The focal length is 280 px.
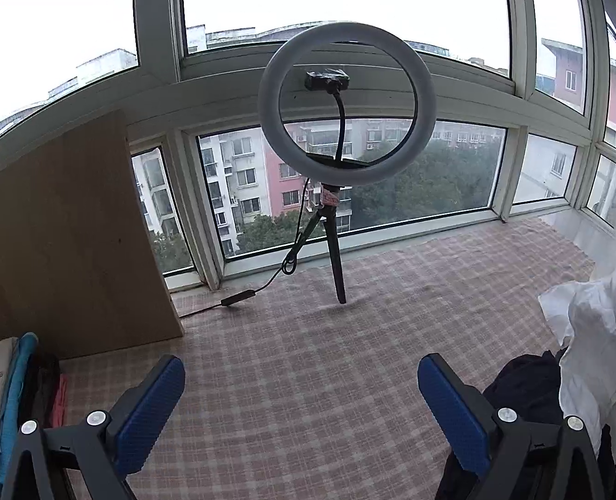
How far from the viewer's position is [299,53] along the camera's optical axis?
11.67 inches

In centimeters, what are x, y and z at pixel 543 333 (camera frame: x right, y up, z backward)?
(48.3, -15.7, -41.0)

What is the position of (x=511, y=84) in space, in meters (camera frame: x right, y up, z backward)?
(0.569, 0.482, -0.539)

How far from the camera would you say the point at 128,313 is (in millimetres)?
415

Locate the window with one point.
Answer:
(398, 182)

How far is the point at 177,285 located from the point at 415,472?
55.9 centimetres

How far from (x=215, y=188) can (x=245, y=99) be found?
196 millimetres

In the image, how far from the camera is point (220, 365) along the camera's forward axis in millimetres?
416

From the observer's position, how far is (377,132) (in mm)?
555

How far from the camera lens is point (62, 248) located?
1.099 ft

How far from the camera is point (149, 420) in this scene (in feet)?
0.23

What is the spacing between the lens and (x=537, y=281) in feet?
1.75

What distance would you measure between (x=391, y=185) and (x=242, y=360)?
1.675 ft

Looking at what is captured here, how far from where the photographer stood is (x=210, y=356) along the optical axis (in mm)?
431

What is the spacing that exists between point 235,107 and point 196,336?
39.4 centimetres

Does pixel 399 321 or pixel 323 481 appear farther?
pixel 399 321

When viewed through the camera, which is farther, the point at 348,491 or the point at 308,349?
the point at 308,349

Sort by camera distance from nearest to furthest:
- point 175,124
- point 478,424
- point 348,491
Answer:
point 478,424 < point 348,491 < point 175,124
